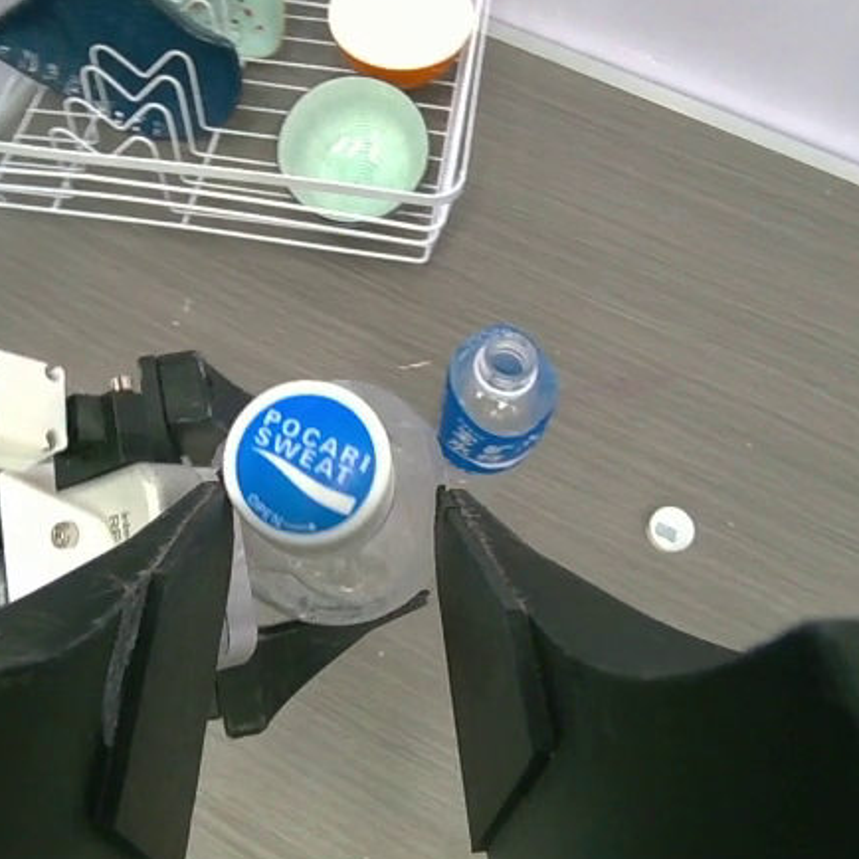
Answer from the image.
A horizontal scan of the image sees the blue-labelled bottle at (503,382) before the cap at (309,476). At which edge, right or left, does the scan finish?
left
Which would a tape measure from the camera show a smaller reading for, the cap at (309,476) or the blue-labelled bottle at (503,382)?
the cap
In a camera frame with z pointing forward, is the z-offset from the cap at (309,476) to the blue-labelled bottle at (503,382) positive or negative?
positive
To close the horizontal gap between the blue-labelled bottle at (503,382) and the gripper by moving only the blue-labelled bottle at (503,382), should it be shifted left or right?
left
